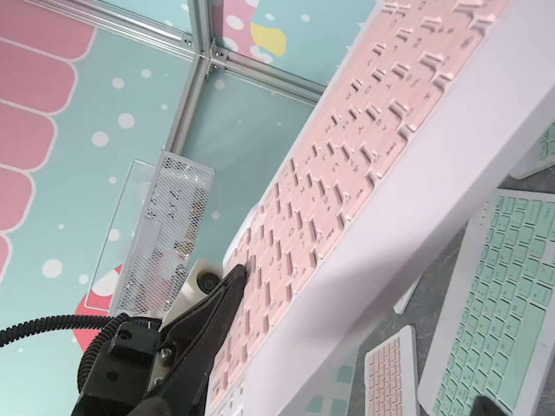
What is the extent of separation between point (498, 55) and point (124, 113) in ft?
2.436

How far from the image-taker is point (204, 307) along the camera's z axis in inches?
8.41

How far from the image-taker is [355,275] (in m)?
0.106

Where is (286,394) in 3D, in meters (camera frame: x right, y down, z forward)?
(0.004, 0.054, 0.113)

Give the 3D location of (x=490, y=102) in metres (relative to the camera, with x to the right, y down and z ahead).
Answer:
(0.052, -0.024, 0.084)

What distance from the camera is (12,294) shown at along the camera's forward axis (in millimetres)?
663

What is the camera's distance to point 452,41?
108 millimetres

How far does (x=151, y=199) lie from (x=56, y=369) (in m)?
0.327

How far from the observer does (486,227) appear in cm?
37.8

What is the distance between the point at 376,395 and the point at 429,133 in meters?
0.521

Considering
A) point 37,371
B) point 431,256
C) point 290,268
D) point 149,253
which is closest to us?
point 431,256

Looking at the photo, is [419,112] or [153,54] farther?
[153,54]

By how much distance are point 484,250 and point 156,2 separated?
0.668 meters

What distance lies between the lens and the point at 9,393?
63.6 cm

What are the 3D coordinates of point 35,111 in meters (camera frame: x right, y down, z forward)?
(-0.428, -0.161, 0.717)

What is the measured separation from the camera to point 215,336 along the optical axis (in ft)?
0.623

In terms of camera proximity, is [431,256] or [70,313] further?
[70,313]

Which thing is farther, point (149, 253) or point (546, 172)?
point (149, 253)

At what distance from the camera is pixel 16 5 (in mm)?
742

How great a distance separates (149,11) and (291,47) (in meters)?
0.271

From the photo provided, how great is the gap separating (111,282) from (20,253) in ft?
0.495

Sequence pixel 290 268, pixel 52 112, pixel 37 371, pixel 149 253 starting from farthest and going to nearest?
pixel 52 112
pixel 37 371
pixel 149 253
pixel 290 268

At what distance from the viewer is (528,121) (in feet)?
0.241
